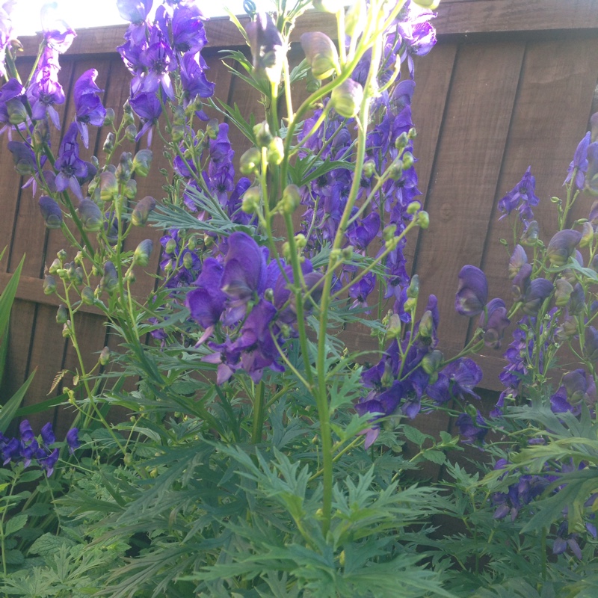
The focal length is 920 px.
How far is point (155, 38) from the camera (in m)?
0.488
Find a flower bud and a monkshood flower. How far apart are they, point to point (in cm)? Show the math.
Flower bud: at (320, 54), depth ≈ 35.2 cm
Monkshood flower: at (87, 104), depth ≈ 52.6 cm
Gap in the image plane ≈ 13.0 cm
Depth gap = 52.6 − 35.2 = 17.4 cm
Straight-line distance = √(gap in the image plane² + depth gap²) = √(13.0² + 17.4²) = 21.7 cm
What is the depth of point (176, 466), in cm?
42.7
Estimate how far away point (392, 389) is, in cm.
44.1
